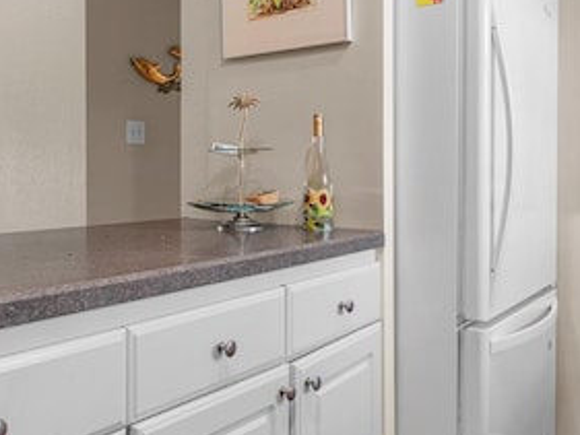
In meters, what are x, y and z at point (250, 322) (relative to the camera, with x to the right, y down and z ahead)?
(-0.08, 0.21, 1.31)

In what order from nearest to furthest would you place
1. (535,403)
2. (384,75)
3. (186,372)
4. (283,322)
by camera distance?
1. (186,372)
2. (283,322)
3. (384,75)
4. (535,403)

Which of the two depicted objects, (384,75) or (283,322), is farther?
(384,75)

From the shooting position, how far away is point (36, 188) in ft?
11.1

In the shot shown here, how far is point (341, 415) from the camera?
1.59m

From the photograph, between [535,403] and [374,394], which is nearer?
[374,394]

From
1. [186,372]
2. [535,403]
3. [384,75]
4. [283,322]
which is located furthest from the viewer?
[535,403]

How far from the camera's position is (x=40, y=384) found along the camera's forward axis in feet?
2.99

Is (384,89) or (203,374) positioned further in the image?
(384,89)

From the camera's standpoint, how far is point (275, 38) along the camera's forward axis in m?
1.90

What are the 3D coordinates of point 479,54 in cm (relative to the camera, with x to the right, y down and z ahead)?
(48, -42, 162)

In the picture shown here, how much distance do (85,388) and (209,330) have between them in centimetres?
28

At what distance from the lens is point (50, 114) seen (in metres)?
3.29

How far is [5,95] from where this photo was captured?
11.5ft

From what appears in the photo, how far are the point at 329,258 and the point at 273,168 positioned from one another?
503 millimetres

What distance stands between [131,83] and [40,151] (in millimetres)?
610

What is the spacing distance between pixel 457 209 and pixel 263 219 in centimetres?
59

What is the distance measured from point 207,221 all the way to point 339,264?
0.60 metres

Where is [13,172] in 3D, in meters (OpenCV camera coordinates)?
(-1.55, -0.26, 3.50)

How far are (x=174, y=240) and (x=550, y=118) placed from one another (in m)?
1.34

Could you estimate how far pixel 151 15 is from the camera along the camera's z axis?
3.47m

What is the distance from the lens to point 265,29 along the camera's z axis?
1.92 metres

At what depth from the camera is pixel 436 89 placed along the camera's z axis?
1694mm
